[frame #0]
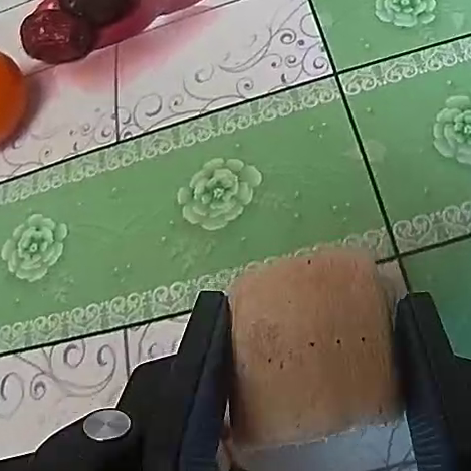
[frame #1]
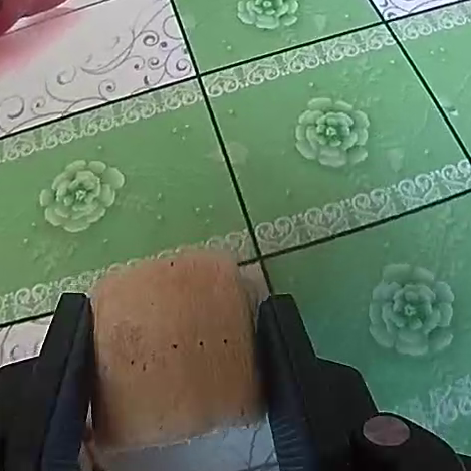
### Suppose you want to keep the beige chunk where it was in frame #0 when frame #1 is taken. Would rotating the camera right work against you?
yes

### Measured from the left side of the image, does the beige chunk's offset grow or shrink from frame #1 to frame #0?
grow

